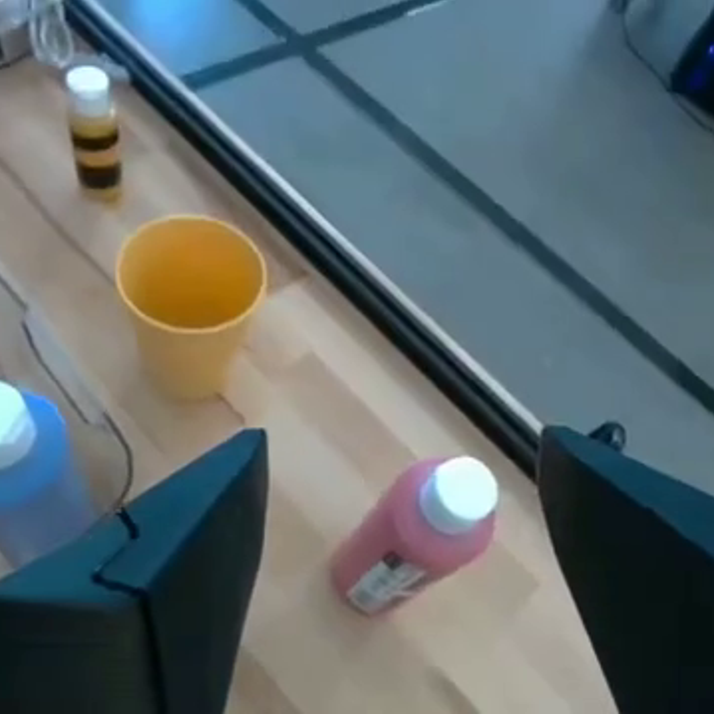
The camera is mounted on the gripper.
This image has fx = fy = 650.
How far is the pink bottle from where the picture was taken?
[A] 10.8 in
[B] 23.8 in
[C] 52.2 in
A
